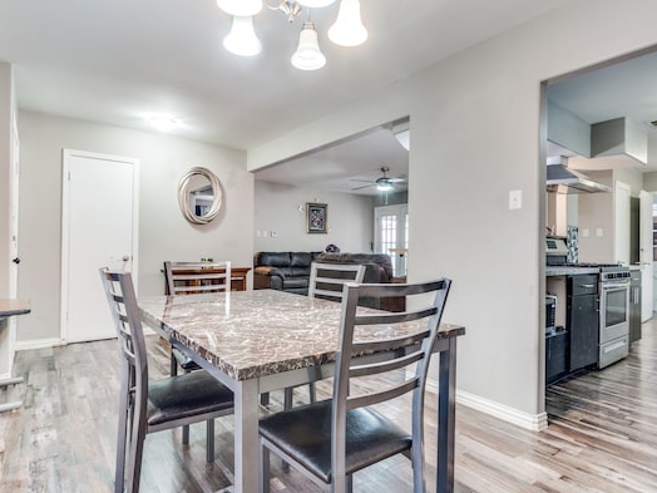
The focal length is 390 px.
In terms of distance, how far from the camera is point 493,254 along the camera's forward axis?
246 centimetres

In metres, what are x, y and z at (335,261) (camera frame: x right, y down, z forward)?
(0.08, 0.20, 5.03)

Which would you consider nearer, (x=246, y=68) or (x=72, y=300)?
(x=246, y=68)

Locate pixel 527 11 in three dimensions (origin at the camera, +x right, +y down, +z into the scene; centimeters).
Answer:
(110, -130, 219)

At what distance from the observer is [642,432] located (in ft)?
7.24

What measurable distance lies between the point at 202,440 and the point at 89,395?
1099mm

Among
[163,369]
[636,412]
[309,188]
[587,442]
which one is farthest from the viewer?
[309,188]

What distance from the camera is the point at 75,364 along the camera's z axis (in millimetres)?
3231

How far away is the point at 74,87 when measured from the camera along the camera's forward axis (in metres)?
3.18

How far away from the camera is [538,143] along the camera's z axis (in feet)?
7.38

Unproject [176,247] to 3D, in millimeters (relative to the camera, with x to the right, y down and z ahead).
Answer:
(-1840, 16, 4606)

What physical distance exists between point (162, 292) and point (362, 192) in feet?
18.4

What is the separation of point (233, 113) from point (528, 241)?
9.52ft

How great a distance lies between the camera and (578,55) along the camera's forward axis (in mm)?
2090

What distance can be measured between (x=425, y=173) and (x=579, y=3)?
1251 millimetres

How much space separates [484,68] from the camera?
2506 millimetres

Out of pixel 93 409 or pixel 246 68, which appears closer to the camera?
pixel 93 409

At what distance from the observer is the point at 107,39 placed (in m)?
2.45

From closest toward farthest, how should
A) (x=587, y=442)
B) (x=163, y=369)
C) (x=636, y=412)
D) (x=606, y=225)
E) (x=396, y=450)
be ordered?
(x=396, y=450), (x=587, y=442), (x=636, y=412), (x=163, y=369), (x=606, y=225)

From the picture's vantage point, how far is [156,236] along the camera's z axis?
14.6 feet

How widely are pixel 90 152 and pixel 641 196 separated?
7.25 m

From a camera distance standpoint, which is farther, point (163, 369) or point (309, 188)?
point (309, 188)

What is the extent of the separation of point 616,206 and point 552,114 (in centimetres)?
250
